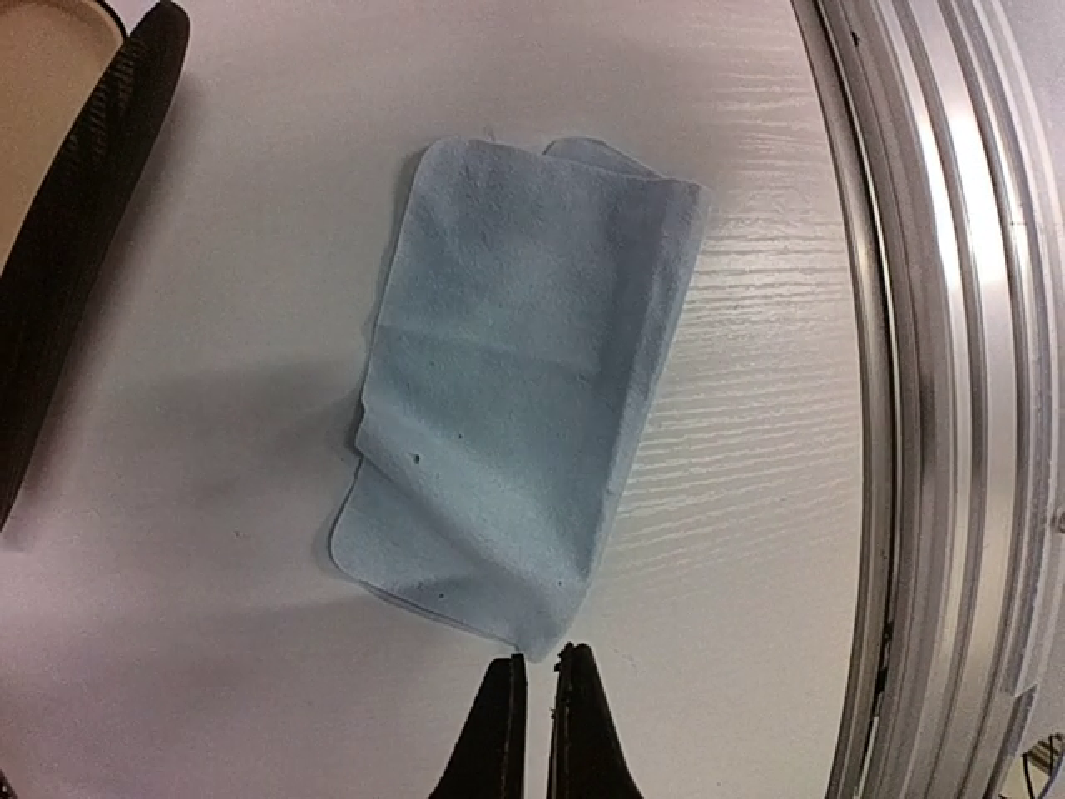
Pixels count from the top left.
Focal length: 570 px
Ignore everything else; how wide is the blue cloth @ (538, 278), in centimetres? Reply in plain English.
Approximately 7.4 cm.
